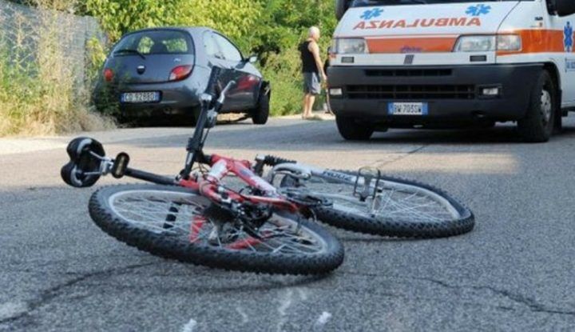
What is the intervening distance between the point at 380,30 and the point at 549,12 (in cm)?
191

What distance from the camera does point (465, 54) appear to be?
1017 centimetres

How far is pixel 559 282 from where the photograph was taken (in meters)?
3.99

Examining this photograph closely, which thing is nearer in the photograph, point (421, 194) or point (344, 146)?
point (421, 194)

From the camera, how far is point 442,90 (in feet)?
34.0

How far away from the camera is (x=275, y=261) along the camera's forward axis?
144 inches

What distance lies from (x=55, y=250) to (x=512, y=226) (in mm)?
2441

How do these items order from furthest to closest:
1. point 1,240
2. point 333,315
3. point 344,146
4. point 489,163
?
point 344,146, point 489,163, point 1,240, point 333,315

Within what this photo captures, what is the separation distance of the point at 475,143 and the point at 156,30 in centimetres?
575

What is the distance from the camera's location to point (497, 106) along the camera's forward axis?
33.5 ft

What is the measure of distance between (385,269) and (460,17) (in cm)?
650

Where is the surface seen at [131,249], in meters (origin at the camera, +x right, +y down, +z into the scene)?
(-0.71, 0.38, 4.49)

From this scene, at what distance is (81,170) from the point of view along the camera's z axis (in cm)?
380

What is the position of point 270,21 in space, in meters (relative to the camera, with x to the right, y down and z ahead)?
(-0.49, -4.16, 28.47)

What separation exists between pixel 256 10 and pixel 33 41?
1019cm

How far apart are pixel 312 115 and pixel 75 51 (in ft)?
17.4

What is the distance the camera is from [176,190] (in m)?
3.93

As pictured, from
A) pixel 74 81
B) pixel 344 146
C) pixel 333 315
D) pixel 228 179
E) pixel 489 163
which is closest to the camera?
pixel 333 315

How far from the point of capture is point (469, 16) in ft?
33.5

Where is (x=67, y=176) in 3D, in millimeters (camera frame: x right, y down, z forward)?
(-838, 40, 3766)

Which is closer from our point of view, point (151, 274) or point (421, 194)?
point (151, 274)

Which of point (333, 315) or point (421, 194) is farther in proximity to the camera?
point (421, 194)

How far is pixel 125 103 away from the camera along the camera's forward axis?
1415 centimetres
